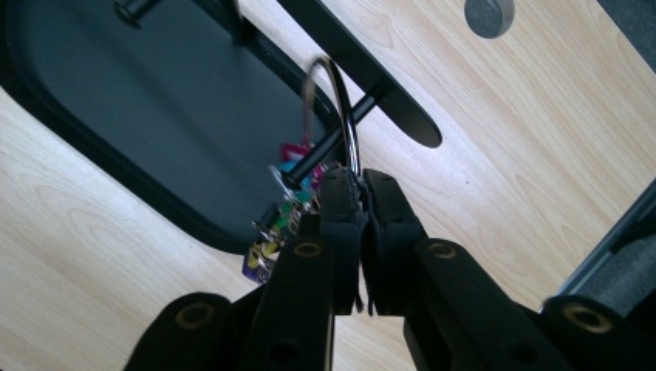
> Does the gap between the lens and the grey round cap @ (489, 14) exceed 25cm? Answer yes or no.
yes
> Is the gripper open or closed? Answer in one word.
Closed
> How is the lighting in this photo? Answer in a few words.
Rather dim and uneven
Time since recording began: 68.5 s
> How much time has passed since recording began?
68.5 s have passed since recording began.
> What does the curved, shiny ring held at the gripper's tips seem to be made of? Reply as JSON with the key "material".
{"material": "metal"}
